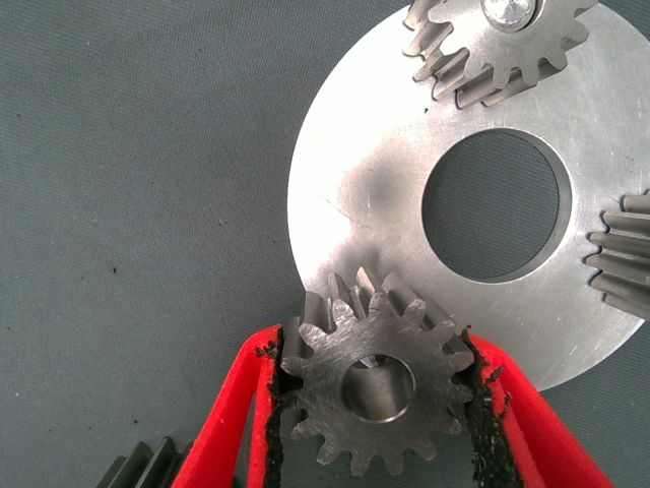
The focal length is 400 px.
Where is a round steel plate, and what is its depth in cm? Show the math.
Location: (387, 192)
Endpoints: (287, 197), (619, 197)
Apparent size = 619 - 287 = 332 px
Actual size ~ 11.0 cm
Distance = focal length * actual size / apparent size = 400 * 11.0 / 332 = 13.3 cm
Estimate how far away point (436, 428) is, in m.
0.084
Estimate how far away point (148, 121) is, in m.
0.128
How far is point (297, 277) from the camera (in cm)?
13.9
